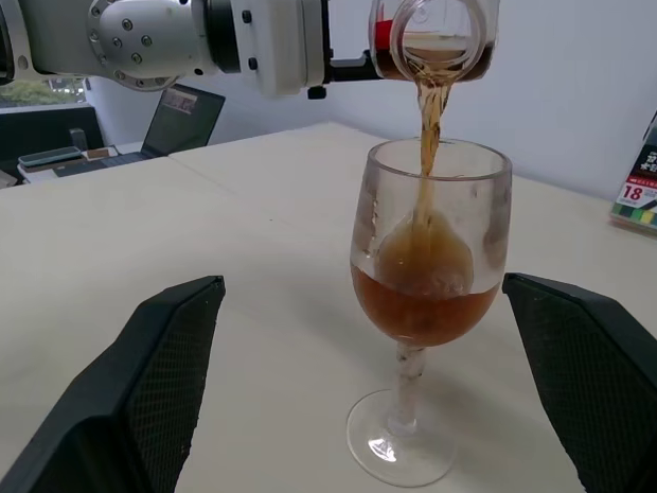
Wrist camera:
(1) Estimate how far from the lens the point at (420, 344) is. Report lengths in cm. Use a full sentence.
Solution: From the viewpoint of this photo, the point at (420, 344) is 19.8 cm away.
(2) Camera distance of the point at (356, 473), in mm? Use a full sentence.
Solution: From the viewpoint of this photo, the point at (356, 473) is 241 mm away.
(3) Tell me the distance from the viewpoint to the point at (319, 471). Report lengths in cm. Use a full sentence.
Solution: The point at (319, 471) sits 24.1 cm from the camera.
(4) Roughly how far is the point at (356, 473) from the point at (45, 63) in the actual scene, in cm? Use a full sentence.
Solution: The distance separating the point at (356, 473) and the point at (45, 63) is roughly 29.5 cm.
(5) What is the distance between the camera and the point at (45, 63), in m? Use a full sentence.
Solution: The distance between the lens and the point at (45, 63) is 0.233 m.
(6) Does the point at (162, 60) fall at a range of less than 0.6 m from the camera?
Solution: yes
